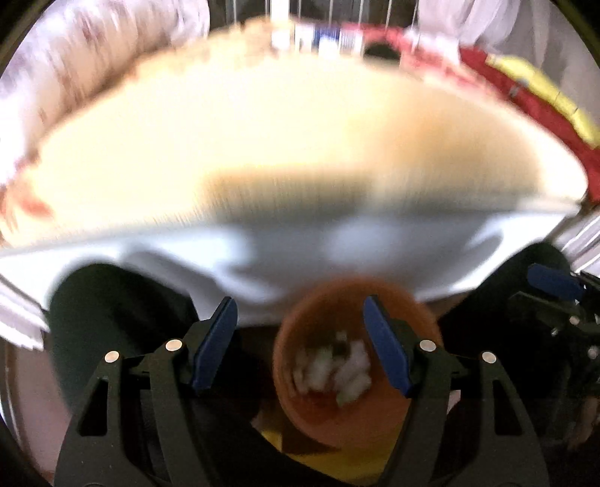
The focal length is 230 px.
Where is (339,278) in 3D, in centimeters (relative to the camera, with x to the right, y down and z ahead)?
(4.9, 4.5, 29.7)

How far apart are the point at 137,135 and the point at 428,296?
0.555 metres

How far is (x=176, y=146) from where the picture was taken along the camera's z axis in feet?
0.342

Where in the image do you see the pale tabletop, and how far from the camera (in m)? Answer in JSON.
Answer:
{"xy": [263, 142], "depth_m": 0.109}

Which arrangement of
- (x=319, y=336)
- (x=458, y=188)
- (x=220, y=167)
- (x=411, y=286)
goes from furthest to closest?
(x=319, y=336) → (x=411, y=286) → (x=458, y=188) → (x=220, y=167)

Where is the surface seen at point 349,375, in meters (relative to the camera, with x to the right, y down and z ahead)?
(0.103, 0.284, 0.432)

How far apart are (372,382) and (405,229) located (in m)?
0.388

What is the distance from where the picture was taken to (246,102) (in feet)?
0.364

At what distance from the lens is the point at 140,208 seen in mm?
110

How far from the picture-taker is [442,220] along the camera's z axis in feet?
0.603

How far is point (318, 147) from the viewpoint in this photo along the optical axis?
0.112m

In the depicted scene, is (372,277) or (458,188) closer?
(458,188)

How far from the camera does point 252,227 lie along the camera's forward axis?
0.159m

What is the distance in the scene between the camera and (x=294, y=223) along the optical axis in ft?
0.516

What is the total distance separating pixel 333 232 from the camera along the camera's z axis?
196 mm

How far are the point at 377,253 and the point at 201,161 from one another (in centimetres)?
19.6

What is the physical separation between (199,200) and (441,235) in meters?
0.232

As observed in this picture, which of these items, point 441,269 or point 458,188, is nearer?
point 458,188
